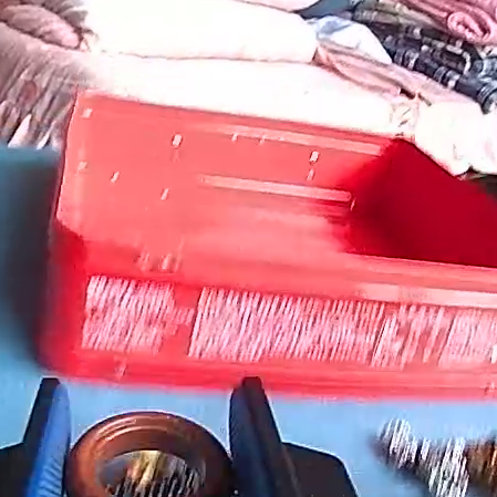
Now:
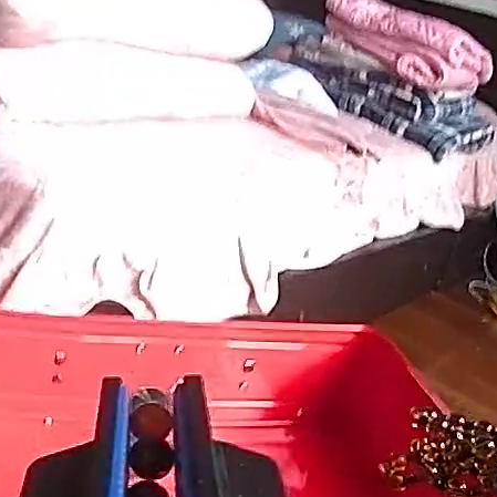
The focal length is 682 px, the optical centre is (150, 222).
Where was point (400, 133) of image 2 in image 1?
[450, 85]
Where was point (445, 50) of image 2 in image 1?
[492, 8]
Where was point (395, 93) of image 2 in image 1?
[447, 48]
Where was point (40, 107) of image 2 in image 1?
[127, 41]
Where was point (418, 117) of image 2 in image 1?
[468, 70]
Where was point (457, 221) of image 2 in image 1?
out of view
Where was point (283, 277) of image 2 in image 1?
hidden
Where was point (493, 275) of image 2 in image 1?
out of view
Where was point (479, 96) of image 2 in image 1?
out of view
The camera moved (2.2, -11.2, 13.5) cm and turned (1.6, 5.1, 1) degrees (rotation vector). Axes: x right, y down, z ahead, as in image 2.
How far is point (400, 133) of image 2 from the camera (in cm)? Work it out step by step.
In image 1: (450, 85)
Lens distortion: too large to triangulate
Estimated depth ≈ 167.6 cm
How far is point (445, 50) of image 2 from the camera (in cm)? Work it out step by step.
In image 1: (492, 8)
Lens distortion: too large to triangulate
Estimated depth ≈ 158.9 cm
